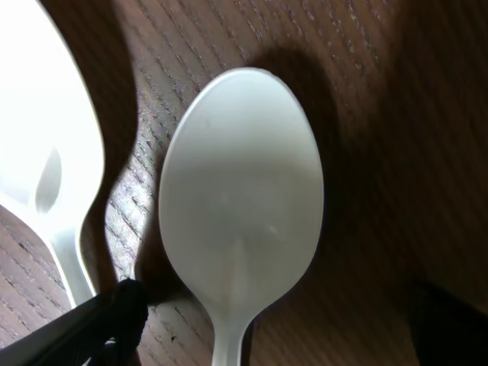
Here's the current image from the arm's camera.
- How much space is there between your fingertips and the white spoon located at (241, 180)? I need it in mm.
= 37
